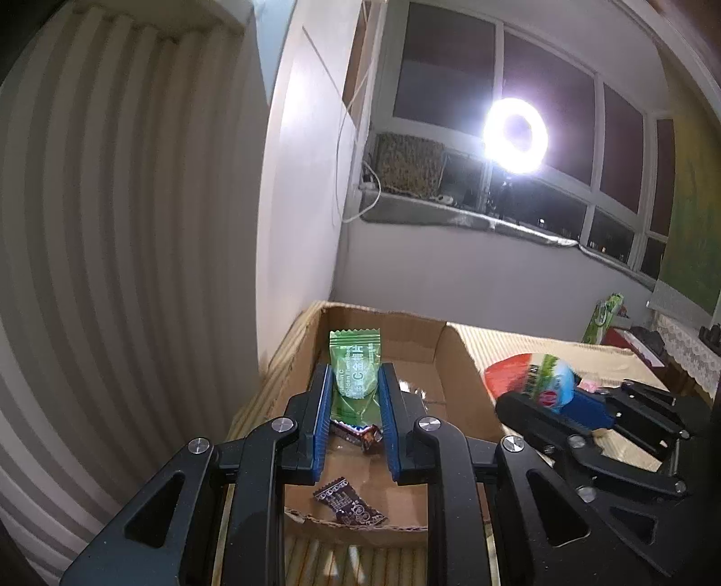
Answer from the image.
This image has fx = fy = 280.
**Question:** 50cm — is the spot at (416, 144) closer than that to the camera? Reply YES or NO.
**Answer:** NO.

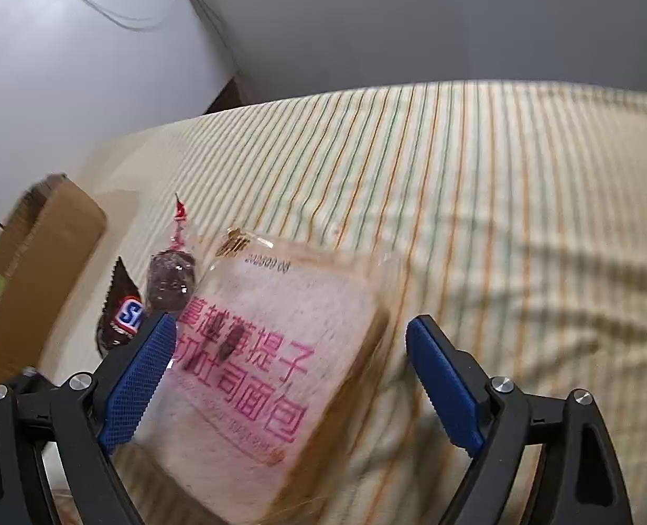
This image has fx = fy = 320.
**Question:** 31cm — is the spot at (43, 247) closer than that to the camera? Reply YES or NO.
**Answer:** YES.

